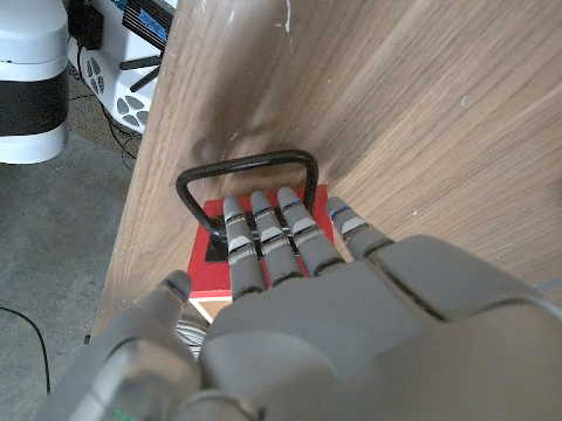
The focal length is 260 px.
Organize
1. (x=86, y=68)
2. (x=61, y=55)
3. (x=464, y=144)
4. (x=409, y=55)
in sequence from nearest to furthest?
(x=409, y=55) → (x=464, y=144) → (x=61, y=55) → (x=86, y=68)

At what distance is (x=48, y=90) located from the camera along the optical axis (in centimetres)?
35.1

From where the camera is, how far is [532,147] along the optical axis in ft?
0.678

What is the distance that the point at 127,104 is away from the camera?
2.270 feet

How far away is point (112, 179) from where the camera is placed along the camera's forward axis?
1077mm

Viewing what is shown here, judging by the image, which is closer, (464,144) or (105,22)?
(464,144)

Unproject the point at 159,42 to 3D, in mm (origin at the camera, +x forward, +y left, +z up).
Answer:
(612, 294, 372)

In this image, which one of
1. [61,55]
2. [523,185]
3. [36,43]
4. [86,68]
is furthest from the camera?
[86,68]

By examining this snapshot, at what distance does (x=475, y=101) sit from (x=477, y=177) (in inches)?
2.61

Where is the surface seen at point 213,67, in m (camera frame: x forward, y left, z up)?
(0.161, 0.043, 0.082)

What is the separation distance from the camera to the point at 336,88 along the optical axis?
0.565 ft

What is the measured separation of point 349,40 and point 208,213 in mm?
152

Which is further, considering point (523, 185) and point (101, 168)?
point (101, 168)

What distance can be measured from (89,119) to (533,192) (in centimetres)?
136.2

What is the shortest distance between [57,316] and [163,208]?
83.9 centimetres

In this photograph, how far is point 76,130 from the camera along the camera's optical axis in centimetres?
108.0

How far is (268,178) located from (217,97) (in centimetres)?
7.3

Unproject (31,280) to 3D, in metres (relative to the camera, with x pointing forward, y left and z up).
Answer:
(0.757, 0.805, -0.206)

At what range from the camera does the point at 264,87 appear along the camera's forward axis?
6.70 inches

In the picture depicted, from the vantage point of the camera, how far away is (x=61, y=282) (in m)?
0.800

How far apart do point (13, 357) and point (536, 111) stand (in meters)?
1.121

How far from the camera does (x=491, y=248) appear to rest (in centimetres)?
28.8

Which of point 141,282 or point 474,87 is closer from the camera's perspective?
point 474,87
